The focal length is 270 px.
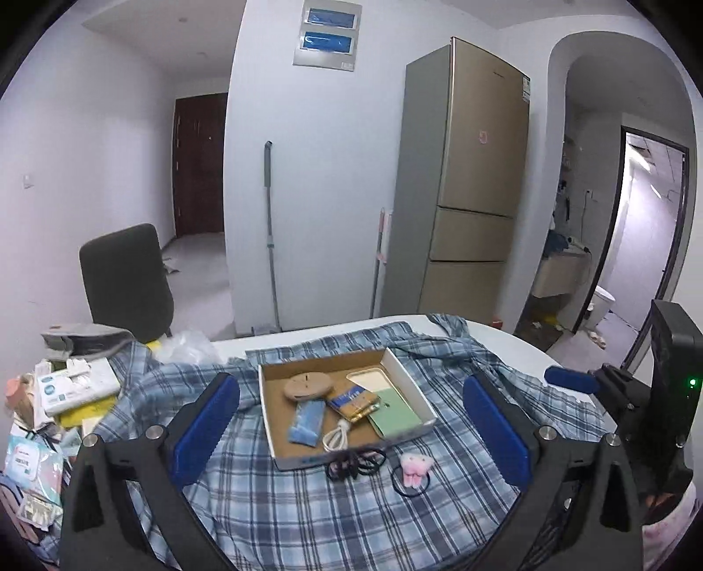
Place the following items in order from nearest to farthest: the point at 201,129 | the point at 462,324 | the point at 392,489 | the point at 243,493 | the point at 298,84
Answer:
the point at 243,493 < the point at 392,489 < the point at 462,324 < the point at 298,84 < the point at 201,129

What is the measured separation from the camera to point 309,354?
0.524 metres

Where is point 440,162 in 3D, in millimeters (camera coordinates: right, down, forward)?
(378, -571, 1007)

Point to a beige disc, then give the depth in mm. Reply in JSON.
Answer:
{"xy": [308, 387], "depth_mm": 399}

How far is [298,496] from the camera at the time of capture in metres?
0.269

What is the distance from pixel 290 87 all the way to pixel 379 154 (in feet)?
2.024

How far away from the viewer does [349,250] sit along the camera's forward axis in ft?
5.115

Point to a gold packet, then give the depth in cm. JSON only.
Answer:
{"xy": [355, 401], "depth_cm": 38.3}

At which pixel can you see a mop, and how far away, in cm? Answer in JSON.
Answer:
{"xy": [270, 233], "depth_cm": 136.3}

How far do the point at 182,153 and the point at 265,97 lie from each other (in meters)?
2.926

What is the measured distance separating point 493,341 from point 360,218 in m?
1.083

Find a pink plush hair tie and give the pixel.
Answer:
[413, 471]

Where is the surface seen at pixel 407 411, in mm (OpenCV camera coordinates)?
(88, 182, 393)

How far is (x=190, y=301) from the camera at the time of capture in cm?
201.3

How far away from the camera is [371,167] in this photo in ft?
4.485

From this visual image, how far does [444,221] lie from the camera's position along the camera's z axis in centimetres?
109.9

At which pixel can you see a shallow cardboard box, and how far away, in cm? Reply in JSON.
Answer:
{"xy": [407, 379], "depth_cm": 44.1}

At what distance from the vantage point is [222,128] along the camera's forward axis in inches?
115.17

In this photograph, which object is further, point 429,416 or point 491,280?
point 491,280

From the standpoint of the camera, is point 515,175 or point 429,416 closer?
point 429,416

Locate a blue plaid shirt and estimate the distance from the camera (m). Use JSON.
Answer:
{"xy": [286, 505], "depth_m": 0.255}

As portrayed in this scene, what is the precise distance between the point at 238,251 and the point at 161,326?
0.586 meters

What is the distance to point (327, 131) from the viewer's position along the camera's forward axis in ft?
3.979
